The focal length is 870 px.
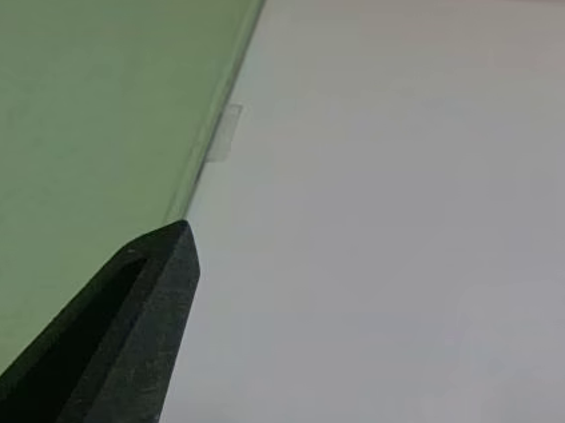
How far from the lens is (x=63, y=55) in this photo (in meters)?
0.373

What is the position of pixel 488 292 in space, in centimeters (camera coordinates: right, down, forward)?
(6.6, 2.6, 27.1)

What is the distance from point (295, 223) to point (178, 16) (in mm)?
130

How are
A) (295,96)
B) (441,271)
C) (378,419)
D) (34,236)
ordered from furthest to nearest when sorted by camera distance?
(295,96), (34,236), (441,271), (378,419)

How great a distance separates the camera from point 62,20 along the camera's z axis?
1.275 ft

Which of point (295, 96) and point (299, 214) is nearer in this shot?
point (299, 214)

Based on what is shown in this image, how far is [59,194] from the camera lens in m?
0.318

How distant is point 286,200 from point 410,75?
8.3cm

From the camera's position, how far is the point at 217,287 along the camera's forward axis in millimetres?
284

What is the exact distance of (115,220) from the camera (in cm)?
30.7

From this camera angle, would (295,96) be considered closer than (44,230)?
No

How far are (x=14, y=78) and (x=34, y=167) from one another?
53 mm

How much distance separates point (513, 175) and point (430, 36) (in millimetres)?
88

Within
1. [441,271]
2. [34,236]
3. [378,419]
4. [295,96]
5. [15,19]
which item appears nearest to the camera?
[378,419]

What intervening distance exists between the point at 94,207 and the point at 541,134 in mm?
162

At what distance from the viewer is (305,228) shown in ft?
0.979

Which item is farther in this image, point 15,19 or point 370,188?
point 15,19

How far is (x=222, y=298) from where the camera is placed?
28.0 cm

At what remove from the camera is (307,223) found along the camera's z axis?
0.299 metres

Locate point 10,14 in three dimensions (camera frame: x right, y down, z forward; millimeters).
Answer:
(-109, -80, 395)

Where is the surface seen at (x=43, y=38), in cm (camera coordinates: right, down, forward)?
(-9.3, -6.9, 38.2)

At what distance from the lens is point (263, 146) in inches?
12.92
